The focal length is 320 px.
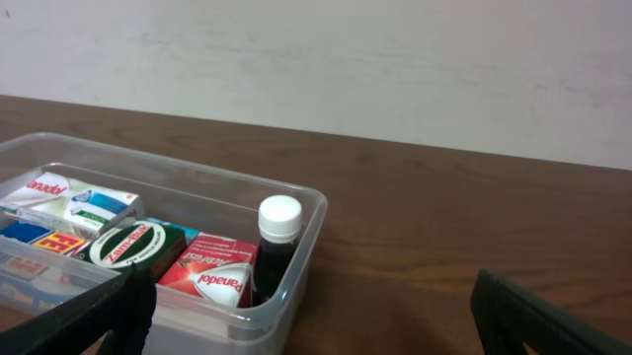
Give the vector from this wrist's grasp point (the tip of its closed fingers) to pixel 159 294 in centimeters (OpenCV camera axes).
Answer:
(-9.2, 3.6, 9.7)

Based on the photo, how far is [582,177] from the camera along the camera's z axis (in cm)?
53.3

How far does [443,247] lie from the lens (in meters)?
0.364

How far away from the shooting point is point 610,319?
0.295 meters

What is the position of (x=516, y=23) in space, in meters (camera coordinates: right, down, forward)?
(0.303, -0.228, 0.471)

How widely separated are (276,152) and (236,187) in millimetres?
241

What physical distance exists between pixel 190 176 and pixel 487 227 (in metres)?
0.356

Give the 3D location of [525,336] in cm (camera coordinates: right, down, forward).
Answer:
(4.9, 3.7, 7.3)

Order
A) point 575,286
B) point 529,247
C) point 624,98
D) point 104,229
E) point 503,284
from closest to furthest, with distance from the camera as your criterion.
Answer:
point 503,284, point 104,229, point 575,286, point 529,247, point 624,98

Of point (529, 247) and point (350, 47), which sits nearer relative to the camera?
point (529, 247)

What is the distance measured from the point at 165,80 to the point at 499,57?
0.578 m

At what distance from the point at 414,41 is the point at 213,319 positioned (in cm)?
48.4

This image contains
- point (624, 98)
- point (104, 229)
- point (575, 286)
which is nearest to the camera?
point (104, 229)

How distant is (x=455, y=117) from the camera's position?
555mm

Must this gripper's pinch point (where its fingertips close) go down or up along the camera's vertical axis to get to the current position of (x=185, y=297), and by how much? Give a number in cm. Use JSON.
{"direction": "down", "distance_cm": 3.6}

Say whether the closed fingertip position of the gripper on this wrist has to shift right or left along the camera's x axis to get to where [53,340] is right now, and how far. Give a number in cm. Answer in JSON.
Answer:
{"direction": "left", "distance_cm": 4.8}

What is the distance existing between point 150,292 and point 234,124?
551 millimetres

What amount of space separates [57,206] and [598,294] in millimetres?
524

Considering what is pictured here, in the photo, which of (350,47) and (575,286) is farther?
(350,47)

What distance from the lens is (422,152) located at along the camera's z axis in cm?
57.0

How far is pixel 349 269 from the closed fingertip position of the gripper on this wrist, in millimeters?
243

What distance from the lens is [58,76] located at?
63.2cm

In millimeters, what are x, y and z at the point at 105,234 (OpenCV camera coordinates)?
(-175, 49, 267)

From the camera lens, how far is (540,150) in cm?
56.5

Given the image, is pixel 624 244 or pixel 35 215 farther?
pixel 624 244

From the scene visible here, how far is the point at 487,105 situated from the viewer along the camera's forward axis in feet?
1.762

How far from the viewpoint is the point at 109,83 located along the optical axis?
62.3 cm
